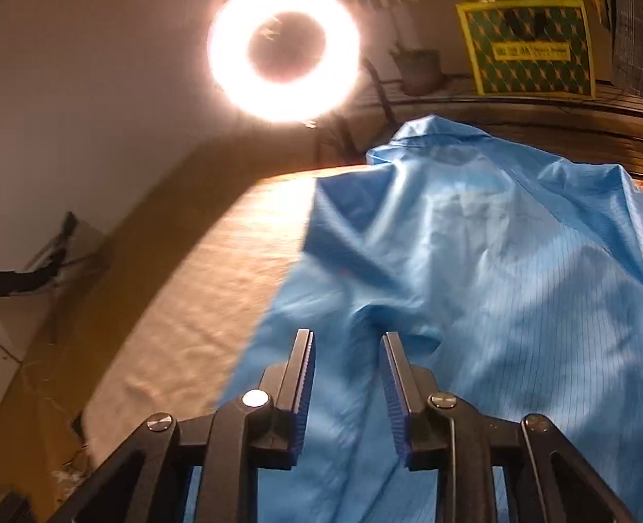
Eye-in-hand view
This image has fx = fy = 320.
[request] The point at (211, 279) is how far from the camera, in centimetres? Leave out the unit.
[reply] 51.1
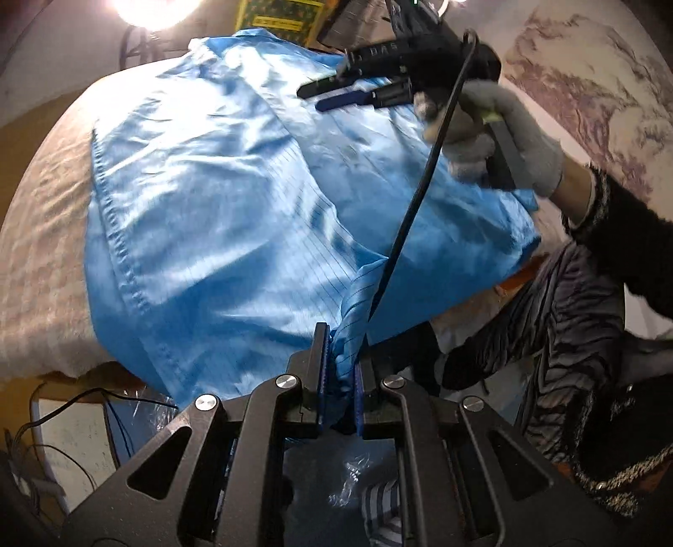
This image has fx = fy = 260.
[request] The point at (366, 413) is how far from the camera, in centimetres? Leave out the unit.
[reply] 7.1
